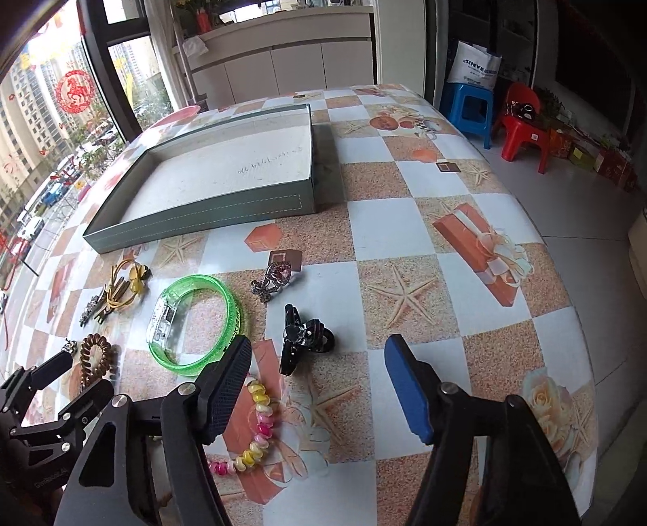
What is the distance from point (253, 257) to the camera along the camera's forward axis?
0.192 m

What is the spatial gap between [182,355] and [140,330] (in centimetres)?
5.6

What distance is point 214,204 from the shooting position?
0.193 meters

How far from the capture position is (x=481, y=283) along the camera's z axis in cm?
15.3

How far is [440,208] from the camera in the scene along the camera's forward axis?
0.650 feet

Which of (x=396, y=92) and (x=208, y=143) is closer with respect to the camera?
(x=208, y=143)

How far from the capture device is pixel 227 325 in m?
0.149

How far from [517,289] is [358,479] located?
169 mm

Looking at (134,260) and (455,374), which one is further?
(134,260)

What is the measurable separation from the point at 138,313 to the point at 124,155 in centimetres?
49.9

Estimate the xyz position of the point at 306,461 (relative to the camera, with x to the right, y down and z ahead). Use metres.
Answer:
(-0.006, 0.102, 0.109)

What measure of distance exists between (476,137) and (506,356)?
1.926 metres

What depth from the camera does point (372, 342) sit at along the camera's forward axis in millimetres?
144

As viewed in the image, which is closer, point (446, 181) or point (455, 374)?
point (455, 374)

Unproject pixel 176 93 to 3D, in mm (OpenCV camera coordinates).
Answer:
(-891, -1159, 1061)

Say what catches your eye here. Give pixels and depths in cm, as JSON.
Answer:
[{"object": "table", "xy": [404, 227], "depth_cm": 19.1}]

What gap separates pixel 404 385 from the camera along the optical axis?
88 mm

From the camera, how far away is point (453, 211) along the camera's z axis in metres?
0.194
